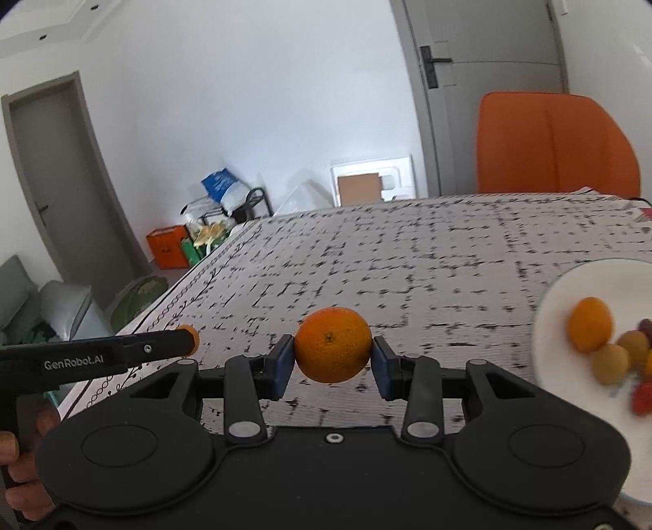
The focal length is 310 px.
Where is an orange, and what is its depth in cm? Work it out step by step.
Position in the image: (333, 345)
Opposite edges: (294, 345), (371, 345)
Span in pixels = 371 - 294 = 77 px
Actual span: about 3.3 cm
Distance from the camera = focal length * actual span / span in pixels = 310 * 3.3 / 77 = 13.3 cm
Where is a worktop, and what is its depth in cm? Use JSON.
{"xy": [408, 265], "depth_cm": 30.6}
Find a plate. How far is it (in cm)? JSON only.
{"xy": [554, 302], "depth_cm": 17.0}
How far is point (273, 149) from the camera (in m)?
1.730
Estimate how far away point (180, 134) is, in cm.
180.6
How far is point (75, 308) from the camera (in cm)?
106.3
